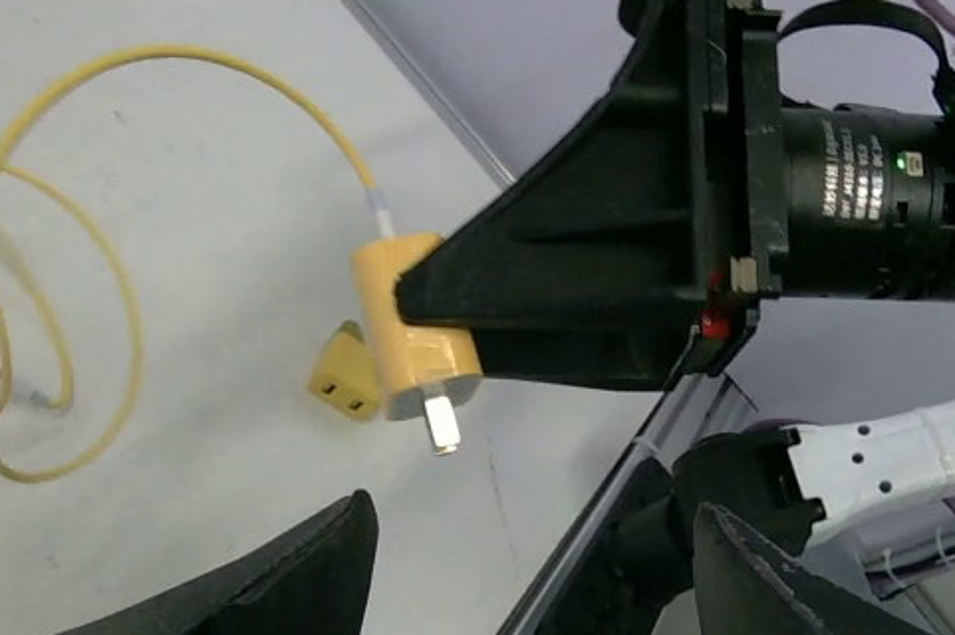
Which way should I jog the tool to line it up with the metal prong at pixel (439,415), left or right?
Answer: Left.
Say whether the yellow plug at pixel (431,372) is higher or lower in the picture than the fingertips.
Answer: Higher.
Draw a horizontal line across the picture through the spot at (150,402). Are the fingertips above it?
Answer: No.
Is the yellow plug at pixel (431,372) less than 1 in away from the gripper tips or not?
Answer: No.
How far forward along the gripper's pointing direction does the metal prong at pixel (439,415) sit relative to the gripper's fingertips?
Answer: 5 cm.
